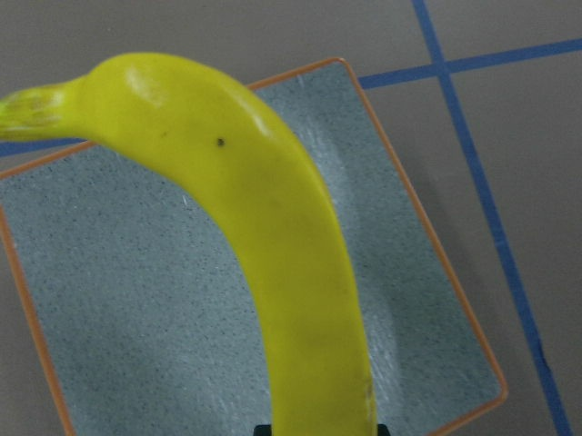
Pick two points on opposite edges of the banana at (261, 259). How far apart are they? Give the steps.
Real size ≈ 13.4 cm
Edges: (89, 72), (371, 379)
Apparent size = √((371 - 89)² + (379 - 72)²) = 417 px
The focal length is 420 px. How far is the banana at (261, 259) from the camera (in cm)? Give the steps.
Distance = focal length · real size / apparent size = 420 · 13.4 / 417 = 13.5 cm
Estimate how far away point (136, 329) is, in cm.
23.0
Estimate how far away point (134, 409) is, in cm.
22.4
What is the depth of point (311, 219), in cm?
12.6
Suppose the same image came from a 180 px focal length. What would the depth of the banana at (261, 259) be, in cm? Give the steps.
Distance = focal length · real size / apparent size = 180 · 13.4 / 417 = 5.8 cm
